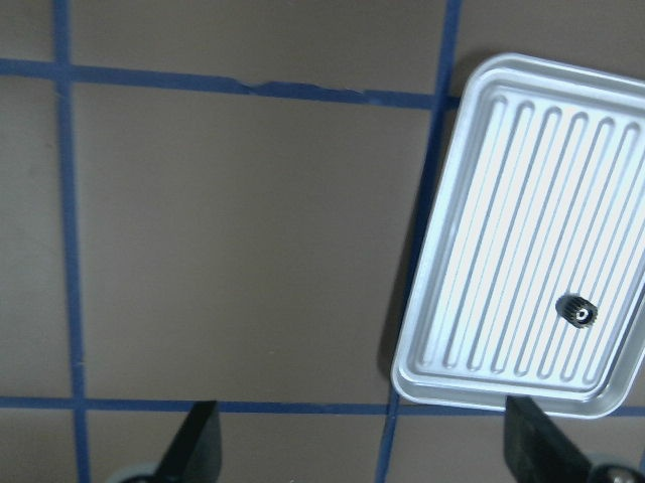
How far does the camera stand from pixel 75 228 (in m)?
0.317

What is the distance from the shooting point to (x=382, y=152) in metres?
0.318

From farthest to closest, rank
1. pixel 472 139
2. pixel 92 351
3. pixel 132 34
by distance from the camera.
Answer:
pixel 92 351
pixel 472 139
pixel 132 34

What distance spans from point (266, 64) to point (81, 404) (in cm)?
28.4

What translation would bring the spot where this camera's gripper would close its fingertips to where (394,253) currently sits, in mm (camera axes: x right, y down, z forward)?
(39, -49, 179)

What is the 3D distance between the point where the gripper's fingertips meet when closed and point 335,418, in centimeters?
23.1

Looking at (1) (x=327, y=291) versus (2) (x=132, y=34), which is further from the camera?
(1) (x=327, y=291)

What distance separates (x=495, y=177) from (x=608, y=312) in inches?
5.79

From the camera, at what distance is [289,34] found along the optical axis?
29.2cm

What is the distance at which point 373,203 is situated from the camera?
32.8 centimetres

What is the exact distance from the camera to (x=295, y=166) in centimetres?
31.6

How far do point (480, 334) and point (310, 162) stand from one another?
0.185 m

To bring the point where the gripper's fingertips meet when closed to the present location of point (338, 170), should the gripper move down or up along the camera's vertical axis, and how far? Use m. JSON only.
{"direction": "up", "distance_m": 0.106}

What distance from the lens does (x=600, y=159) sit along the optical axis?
32.9cm

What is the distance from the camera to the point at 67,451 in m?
0.366

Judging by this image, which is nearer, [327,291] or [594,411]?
[327,291]

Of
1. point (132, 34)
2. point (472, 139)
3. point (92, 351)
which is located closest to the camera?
point (132, 34)

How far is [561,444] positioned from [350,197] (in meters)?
0.229

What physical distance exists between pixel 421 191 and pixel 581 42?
0.462 feet

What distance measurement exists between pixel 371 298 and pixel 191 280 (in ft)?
0.428

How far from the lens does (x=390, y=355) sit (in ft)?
1.189

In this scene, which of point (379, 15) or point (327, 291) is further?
point (327, 291)

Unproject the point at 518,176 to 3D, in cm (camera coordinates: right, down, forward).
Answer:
(13.6, -4.6, 32.9)

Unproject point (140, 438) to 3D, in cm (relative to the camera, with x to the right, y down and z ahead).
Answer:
(-14.4, 15.5, 36.7)

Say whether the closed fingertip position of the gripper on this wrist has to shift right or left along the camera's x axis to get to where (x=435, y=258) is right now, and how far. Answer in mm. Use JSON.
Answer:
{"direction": "right", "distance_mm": 69}

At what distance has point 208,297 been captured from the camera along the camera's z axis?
1.110ft

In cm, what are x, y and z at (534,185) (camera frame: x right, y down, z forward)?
(14.8, -4.0, 33.1)
